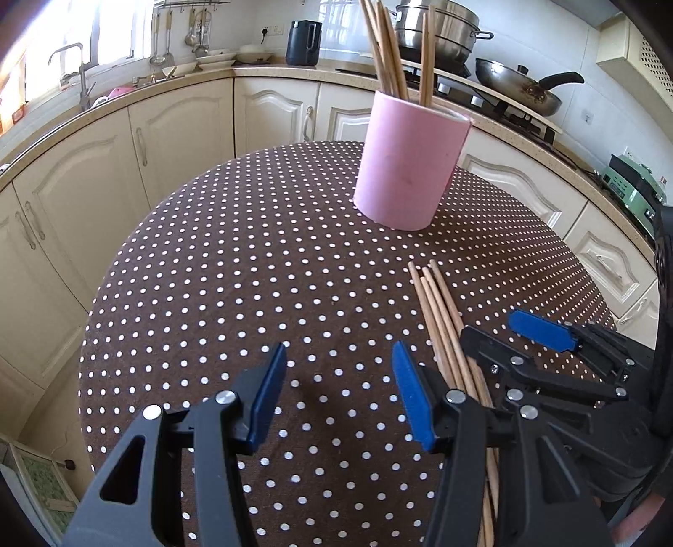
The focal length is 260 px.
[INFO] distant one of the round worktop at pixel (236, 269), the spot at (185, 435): the round worktop at pixel (236, 269)
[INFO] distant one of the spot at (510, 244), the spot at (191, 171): the spot at (191, 171)
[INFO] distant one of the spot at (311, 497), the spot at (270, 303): the spot at (270, 303)
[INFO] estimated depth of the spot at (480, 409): 6.7 centimeters
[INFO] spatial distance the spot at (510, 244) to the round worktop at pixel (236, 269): 28.0 centimeters
